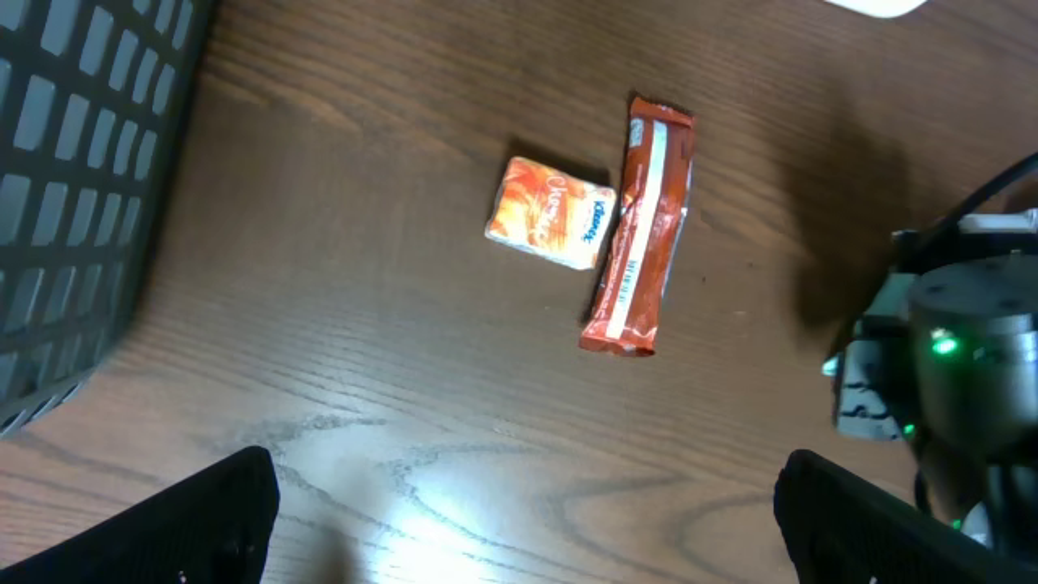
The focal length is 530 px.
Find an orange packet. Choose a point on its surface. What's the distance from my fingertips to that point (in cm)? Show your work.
Where the fingertips would meet: at (518, 479), depth ~ 9.5 cm
Orange packet: at (621, 326), depth ~ 34.9 cm
Ahead = object depth - fingertip depth = 34.9 - 9.5 = 25.4 cm
Right of the fingertips ~ 6.6 cm
Down from the fingertips ~ -1.2 cm
Distance = sqrt(ahead**2 + right**2 + down**2) = sqrt(25.4**2 + 6.6**2 + (-1.2)**2) = 26.3 cm
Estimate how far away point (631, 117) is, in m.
0.355
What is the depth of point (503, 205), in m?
0.328
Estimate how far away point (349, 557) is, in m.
0.359
